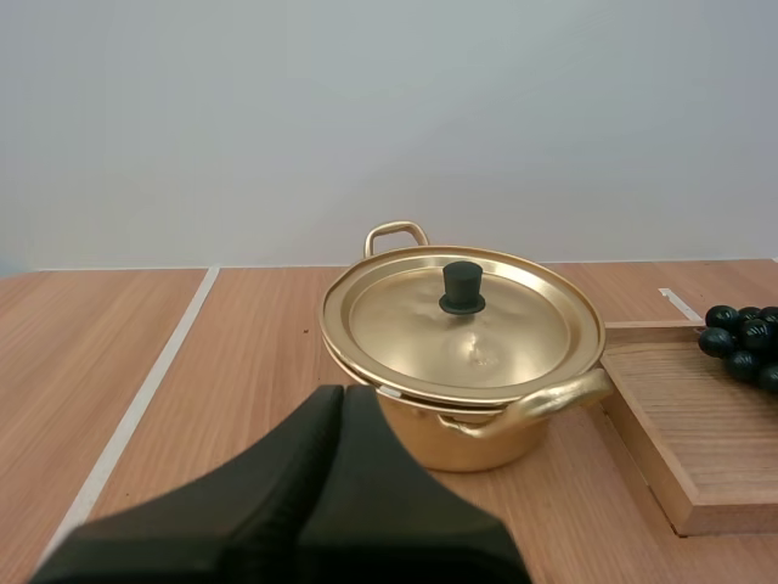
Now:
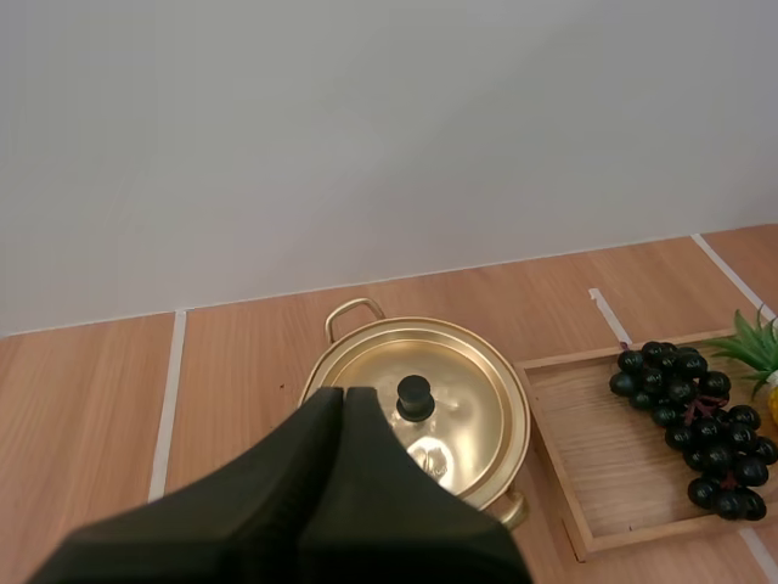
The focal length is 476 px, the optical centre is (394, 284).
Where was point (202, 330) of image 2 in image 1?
[232, 283]
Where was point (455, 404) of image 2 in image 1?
[511, 309]
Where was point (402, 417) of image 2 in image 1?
[445, 311]
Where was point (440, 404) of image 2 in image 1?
[492, 306]
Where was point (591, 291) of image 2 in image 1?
[662, 290]
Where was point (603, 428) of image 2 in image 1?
[693, 397]
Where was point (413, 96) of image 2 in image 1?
[479, 40]
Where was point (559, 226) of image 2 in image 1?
[622, 223]
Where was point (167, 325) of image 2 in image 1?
[197, 278]
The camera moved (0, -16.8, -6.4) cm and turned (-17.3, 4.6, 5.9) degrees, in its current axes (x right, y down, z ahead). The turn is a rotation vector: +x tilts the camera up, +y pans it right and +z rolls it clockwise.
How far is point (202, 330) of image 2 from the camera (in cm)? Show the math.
Same point in image 1: (232, 283)
Lens distortion: small
Corrected for the turn = (232, 283) rotated by (17.3, -4.6, -5.9) degrees = (173, 153)
Parallax in y = 153 - 330 = -177 px
Pixels from centre = 153 - 284 = -131 px
Depth = (focal length * move down - pixels from centre * move ahead) / parallax = (476 * (-16.8) - (-131) * (-6.4)) / (-177) = (-7996.8 - 838.4) / (-177) = -8835.2 / (-177) = 49.9 cm
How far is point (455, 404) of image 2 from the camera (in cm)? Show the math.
Same point in image 1: (511, 309)
Lens distortion: small
Corrected for the turn = (511, 309) rotated by (17.3, -4.6, -5.9) degrees = (469, 153)
Parallax in y = 153 - 404 = -251 px
Pixels from centre = 153 - 284 = -131 px
Depth = (focal length * move down - pixels from centre * move ahead) / parallax = (476 * (-16.8) - (-131) * (-6.4)) / (-251) = (-7996.8 - 838.4) / (-251) = -8835.2 / (-251) = 35.2 cm
